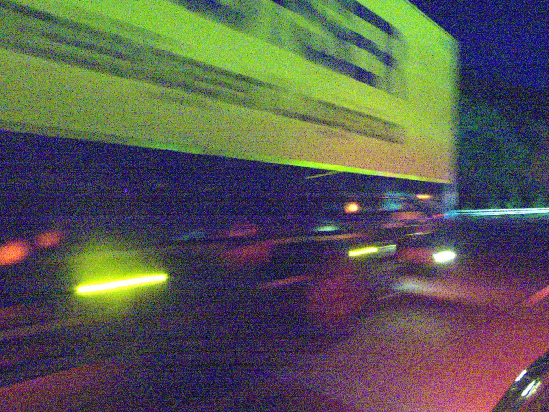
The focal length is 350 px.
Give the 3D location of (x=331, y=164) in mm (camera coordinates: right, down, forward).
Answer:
(534, -378, 3380)

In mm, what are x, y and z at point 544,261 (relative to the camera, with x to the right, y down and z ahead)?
(6948, 1366, 9691)

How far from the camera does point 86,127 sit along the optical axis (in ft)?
6.07

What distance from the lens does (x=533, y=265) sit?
8.95 metres

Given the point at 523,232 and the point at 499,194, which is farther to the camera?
the point at 499,194

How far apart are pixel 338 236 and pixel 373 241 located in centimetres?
66

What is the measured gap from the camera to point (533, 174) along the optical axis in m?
59.9

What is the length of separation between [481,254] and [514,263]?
1284 millimetres

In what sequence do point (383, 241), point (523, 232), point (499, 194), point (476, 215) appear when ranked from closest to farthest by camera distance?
point (383, 241), point (523, 232), point (476, 215), point (499, 194)

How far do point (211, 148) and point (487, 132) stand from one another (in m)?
63.3

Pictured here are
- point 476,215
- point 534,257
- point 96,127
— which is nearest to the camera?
point 96,127

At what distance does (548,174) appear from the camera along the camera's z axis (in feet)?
221

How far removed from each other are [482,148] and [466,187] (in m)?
12.7

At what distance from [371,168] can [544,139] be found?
95.3 meters

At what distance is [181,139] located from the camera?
2.28 meters

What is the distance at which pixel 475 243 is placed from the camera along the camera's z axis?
13.5 meters

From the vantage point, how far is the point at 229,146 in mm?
2585

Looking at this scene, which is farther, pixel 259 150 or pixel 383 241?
pixel 383 241

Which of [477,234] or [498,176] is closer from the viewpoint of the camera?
[477,234]

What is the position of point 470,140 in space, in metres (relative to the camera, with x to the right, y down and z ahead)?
(26.89, -8.70, 50.66)

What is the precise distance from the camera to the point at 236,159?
8.84 ft

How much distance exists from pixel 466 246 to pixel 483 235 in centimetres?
474

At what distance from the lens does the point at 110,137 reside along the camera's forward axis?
195 centimetres
